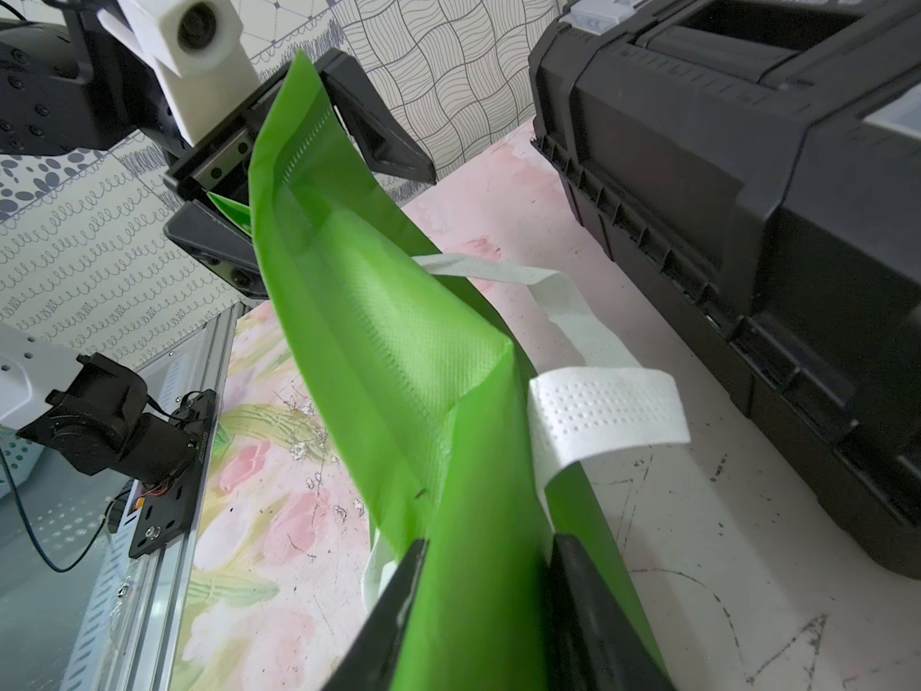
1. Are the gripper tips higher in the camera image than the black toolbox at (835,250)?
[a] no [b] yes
a
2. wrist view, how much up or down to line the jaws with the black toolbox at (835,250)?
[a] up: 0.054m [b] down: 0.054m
a
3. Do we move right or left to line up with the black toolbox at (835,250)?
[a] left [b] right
b
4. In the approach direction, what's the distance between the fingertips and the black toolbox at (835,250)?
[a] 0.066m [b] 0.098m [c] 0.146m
a
